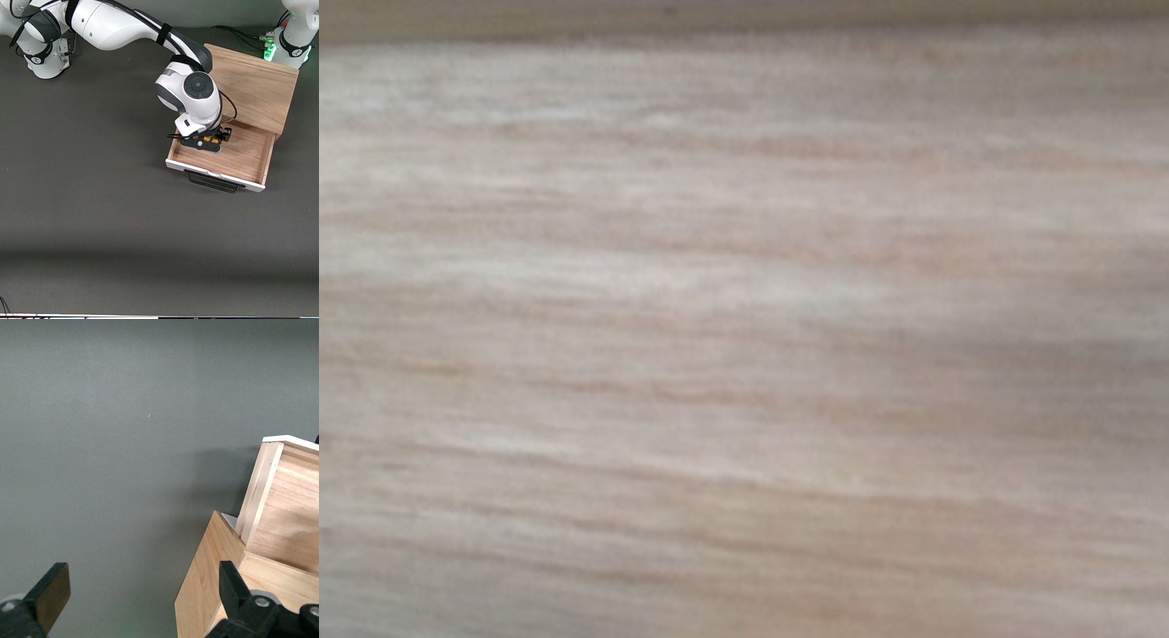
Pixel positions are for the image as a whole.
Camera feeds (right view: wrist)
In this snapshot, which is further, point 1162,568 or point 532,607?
point 532,607

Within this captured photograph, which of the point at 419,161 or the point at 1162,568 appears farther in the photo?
the point at 419,161

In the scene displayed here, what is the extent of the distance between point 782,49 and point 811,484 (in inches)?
2.51

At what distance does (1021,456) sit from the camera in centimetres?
14.5

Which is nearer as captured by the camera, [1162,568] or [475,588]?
[1162,568]

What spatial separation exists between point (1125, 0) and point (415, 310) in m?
0.114

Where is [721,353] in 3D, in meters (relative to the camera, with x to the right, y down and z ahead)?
(-0.003, 0.005, 0.155)

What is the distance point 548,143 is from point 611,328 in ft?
0.096

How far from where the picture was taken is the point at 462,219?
6.39 inches

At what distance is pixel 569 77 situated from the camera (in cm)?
15.6

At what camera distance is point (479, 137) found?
0.160 meters

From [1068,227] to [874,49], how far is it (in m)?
0.037

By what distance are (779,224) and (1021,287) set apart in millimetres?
36

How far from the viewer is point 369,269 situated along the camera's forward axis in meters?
0.167

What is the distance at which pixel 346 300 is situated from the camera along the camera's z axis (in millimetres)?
168

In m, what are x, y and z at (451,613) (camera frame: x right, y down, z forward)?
(-0.049, 0.049, 0.168)

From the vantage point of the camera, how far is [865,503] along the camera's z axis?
151mm

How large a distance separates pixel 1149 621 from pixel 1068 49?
82mm

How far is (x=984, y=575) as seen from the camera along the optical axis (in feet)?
0.485

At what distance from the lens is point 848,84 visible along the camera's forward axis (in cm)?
14.7

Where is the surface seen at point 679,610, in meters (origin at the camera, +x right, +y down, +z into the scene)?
(-0.010, 0.047, 0.159)
